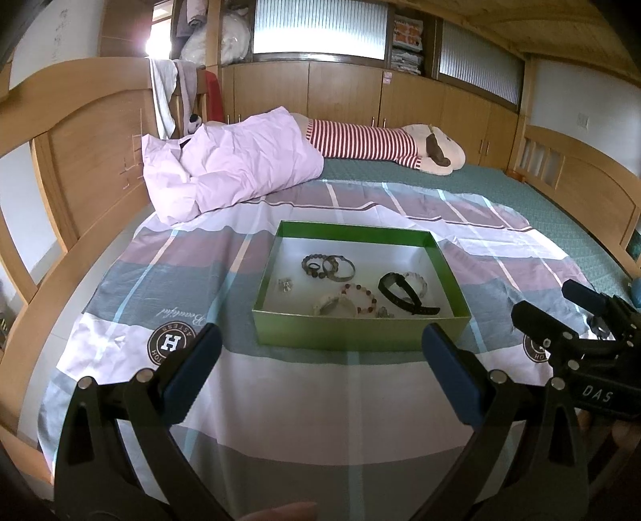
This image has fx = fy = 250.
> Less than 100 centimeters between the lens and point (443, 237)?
yes
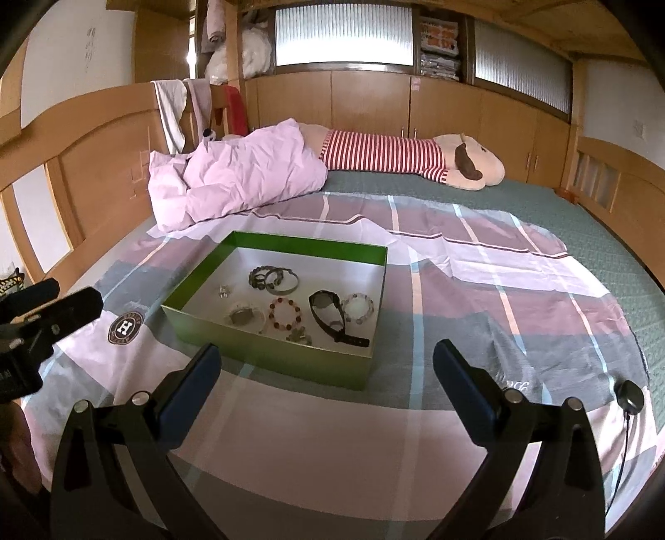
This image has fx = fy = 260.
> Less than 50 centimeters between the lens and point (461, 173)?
no
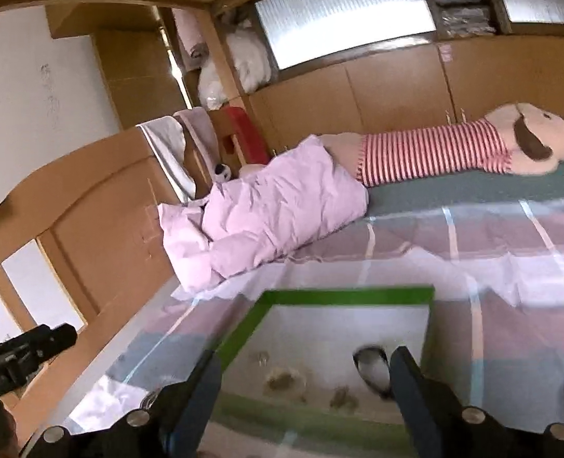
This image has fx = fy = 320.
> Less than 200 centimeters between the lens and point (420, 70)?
yes
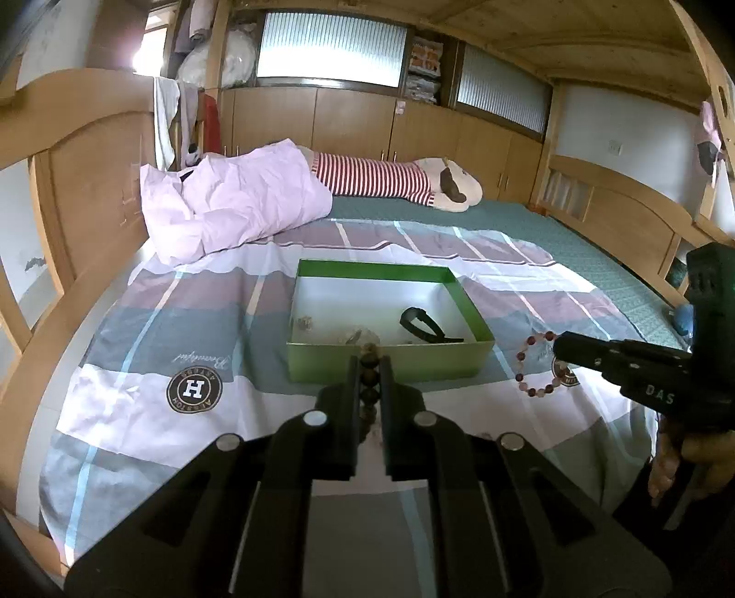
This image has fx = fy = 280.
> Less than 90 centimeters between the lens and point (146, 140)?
yes
